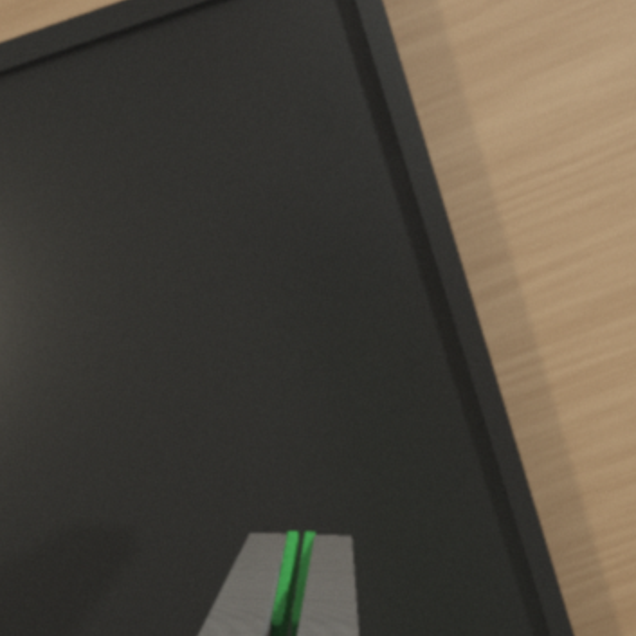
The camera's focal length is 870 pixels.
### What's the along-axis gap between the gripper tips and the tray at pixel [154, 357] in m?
~0.114 m

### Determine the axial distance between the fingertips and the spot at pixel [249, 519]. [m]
~0.113 m

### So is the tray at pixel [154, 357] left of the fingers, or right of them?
Left

